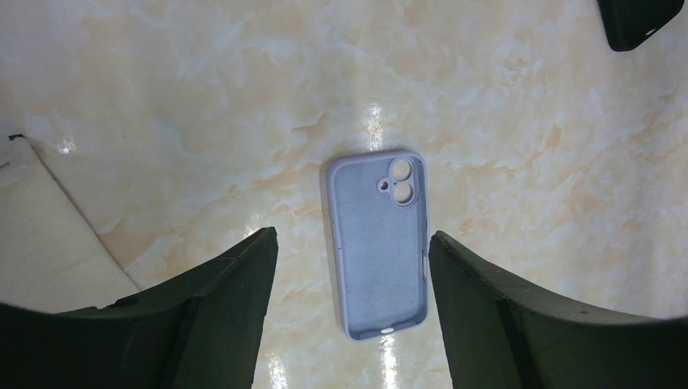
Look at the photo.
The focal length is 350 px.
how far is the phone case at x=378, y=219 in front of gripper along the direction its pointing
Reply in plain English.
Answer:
Only counting the approach direction, the phone case at x=378, y=219 is forward of the fingertip plane by 8.1 cm.
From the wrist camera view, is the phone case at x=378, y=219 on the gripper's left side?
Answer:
no
